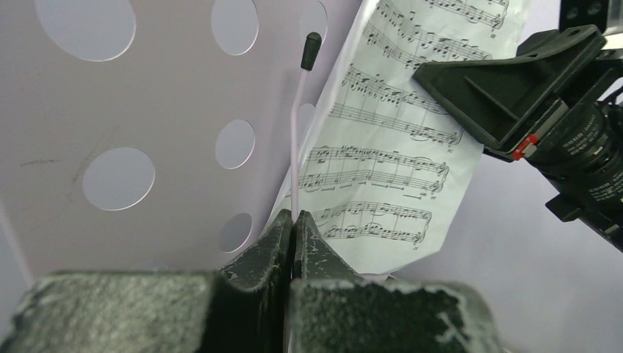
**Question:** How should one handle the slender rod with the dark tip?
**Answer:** Gently, so as not to bend it.

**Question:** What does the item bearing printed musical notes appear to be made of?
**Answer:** Paper.

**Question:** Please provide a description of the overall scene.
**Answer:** Printed musical notation rests against a pale panel with round holes, and a thin, light-coloured rod with a dark tip stands in front of it. A black mechanical gripper with a small red-orange part enters from the right. The dark jaws of the camera's own gripper are visible at the bottom.

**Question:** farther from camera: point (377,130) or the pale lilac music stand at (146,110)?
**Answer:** Point (377,130)

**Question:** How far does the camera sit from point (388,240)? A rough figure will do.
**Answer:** About 254 millimetres

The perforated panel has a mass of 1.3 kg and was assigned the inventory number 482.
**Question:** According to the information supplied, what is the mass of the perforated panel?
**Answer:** The perforated panel has a mass of 1.3 kg.

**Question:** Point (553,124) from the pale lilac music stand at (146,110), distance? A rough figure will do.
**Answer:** About 250 millimetres

